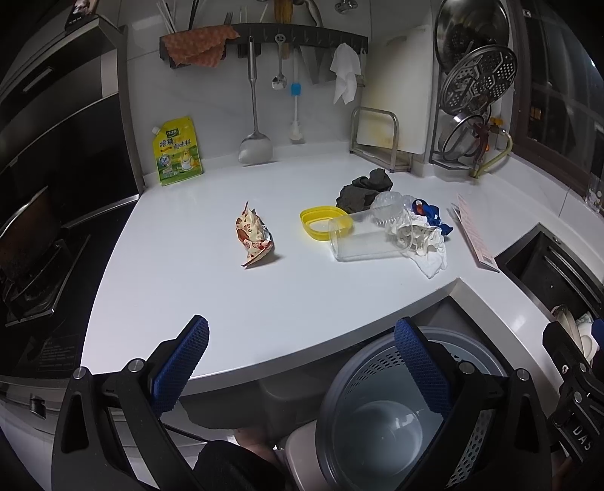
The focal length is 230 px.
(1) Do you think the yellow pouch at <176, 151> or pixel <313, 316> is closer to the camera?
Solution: The nearer one is pixel <313, 316>.
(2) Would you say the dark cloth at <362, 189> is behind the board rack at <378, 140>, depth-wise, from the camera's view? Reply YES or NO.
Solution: NO
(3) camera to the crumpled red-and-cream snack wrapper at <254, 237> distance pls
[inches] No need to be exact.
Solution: Somewhere near 12 inches.
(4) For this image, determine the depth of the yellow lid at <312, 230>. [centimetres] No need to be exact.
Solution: Estimated at 33 centimetres.
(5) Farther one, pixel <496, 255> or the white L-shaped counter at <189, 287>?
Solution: Pixel <496, 255> is the more distant one.
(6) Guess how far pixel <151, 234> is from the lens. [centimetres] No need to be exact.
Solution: Roughly 35 centimetres from the viewpoint.
